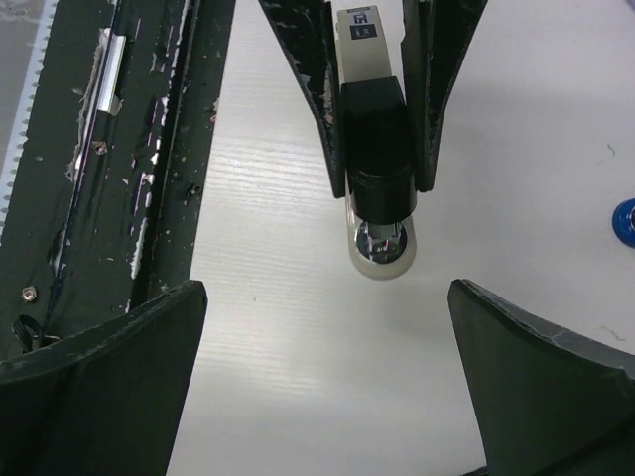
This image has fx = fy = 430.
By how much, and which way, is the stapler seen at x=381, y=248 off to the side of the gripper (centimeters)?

right by 2.5

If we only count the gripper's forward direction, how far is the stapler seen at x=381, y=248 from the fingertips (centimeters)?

4.2

